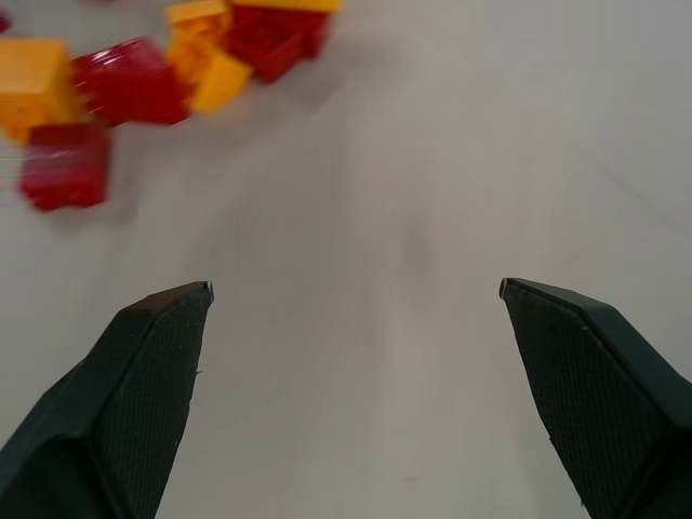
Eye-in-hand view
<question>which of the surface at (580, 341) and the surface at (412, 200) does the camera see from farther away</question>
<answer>the surface at (412, 200)</answer>
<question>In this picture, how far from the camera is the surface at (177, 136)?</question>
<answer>0.227 meters</answer>
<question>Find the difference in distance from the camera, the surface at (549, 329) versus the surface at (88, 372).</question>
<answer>0.021 meters</answer>
